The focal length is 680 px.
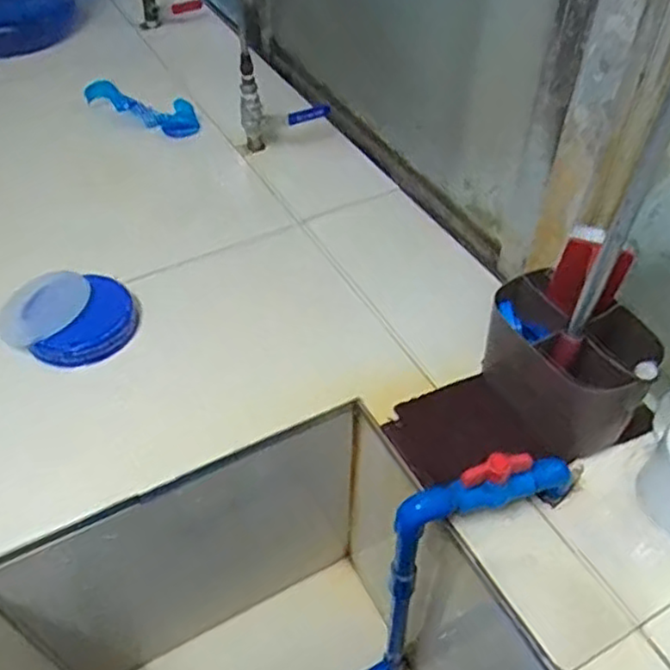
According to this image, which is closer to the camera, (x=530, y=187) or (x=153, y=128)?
(x=530, y=187)

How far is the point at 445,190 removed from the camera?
90.9cm

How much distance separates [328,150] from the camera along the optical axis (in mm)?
1026

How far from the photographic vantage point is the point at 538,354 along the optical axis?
64.6 centimetres

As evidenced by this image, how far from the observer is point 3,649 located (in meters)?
0.714

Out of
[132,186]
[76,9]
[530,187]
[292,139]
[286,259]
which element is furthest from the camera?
[76,9]

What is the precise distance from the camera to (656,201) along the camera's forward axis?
61.1 centimetres

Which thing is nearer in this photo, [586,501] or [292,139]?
[586,501]

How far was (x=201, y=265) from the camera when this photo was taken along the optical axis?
0.843 metres

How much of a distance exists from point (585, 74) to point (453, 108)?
1.041ft

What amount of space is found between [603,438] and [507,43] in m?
0.429

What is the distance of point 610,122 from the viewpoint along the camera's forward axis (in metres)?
0.581

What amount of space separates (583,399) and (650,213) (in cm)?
17.9

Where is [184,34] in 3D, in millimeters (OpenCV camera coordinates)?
(-306, -613, 1397)

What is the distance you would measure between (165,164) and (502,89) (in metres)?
0.588

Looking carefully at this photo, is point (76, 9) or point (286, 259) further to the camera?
point (76, 9)

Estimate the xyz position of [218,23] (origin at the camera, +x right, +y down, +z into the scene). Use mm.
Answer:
(-244, -651, 1434)

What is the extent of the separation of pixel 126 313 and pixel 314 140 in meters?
0.434

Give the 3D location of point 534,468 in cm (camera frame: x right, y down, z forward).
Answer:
(17.7, 11.8, 60.7)

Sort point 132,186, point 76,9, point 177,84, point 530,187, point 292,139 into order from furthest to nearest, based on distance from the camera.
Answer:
point 177,84, point 76,9, point 132,186, point 292,139, point 530,187

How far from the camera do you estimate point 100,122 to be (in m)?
1.148

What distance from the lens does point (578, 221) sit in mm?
643

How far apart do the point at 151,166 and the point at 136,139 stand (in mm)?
48
